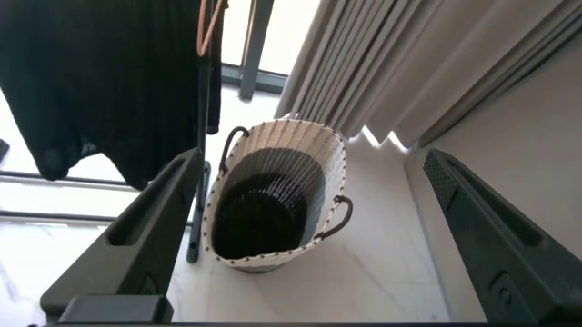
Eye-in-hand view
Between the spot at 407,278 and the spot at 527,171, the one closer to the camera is the spot at 527,171.
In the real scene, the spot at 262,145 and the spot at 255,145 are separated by 0.05 meters, point to point.
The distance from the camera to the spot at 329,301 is 1.39 meters.
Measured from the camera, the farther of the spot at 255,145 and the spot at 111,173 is the spot at 111,173.
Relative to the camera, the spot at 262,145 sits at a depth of 1.25 meters.
